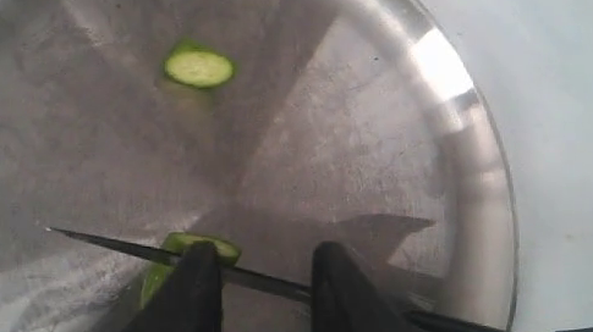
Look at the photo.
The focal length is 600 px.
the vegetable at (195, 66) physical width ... 0.7 in
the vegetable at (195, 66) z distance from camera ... 9.3 in
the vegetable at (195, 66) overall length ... 1.0 in
